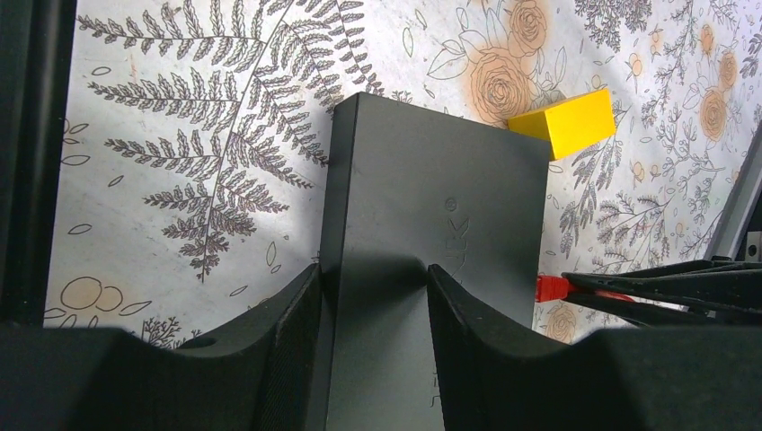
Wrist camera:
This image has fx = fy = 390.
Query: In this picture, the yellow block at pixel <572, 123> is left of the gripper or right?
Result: right
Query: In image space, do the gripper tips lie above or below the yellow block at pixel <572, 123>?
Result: below
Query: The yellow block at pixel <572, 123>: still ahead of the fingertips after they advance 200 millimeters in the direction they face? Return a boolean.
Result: false
